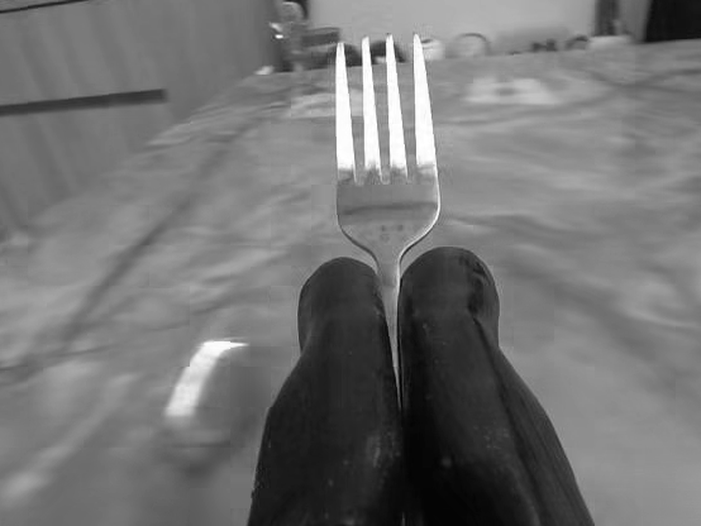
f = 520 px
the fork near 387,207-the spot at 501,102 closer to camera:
The fork near 387,207
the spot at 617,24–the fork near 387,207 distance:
1433 mm
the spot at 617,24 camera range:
1252 mm
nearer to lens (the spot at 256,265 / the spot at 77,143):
The spot at 256,265
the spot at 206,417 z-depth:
211 mm
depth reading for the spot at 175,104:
948 mm
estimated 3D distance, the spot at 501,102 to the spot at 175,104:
634 mm
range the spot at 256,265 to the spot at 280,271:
18 mm
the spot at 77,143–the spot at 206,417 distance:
1032 mm
